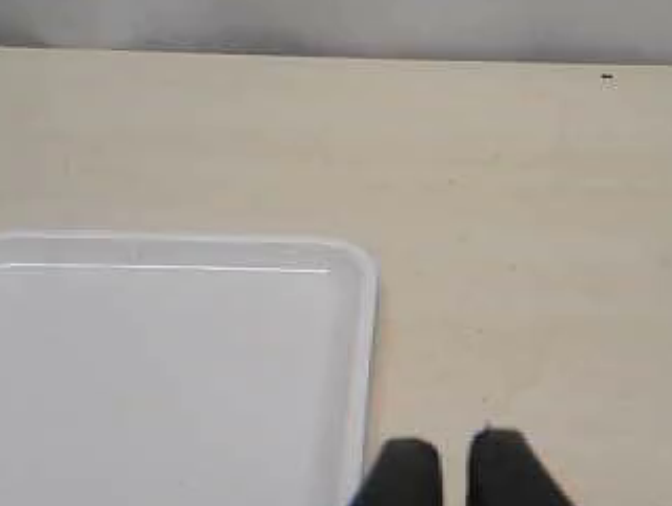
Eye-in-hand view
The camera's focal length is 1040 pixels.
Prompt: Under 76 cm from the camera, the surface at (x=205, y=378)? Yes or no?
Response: yes

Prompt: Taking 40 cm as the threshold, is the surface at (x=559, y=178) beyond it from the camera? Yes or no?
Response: yes

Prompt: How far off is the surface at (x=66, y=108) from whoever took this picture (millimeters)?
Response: around 665 mm

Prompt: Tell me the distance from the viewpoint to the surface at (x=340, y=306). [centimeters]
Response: around 47.7 cm

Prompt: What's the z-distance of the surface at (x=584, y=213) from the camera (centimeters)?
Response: around 54.0 cm

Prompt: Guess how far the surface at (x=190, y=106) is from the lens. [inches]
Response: around 26.1 in

